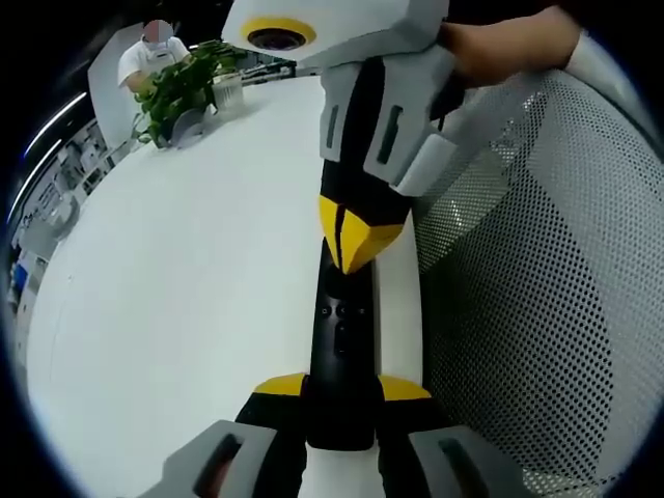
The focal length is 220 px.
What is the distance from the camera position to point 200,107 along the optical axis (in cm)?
35.4

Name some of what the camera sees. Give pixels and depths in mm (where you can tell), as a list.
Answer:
- potted plant [182,88]
- white table [187,270]: 168 mm
- remote [342,332]: 130 mm

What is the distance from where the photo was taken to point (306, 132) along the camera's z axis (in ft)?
1.087

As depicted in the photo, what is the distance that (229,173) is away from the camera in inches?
10.21

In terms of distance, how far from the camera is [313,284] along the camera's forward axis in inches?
6.35

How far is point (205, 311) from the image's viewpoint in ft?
0.481

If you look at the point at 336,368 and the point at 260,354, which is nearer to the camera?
the point at 336,368

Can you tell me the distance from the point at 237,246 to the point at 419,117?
177 millimetres

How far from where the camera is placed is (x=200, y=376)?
11.8cm

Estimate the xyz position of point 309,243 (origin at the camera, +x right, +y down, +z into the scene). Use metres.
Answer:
(-0.029, -0.019, 0.184)

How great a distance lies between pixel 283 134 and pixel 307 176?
171mm

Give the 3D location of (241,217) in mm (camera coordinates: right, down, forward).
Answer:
(-106, -50, 205)

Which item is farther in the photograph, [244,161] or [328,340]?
[244,161]

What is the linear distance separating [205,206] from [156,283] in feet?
0.360

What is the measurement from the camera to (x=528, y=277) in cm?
12.2

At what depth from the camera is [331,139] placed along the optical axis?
0.114 metres

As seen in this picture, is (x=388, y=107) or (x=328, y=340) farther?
(x=328, y=340)

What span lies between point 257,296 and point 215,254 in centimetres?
6.8
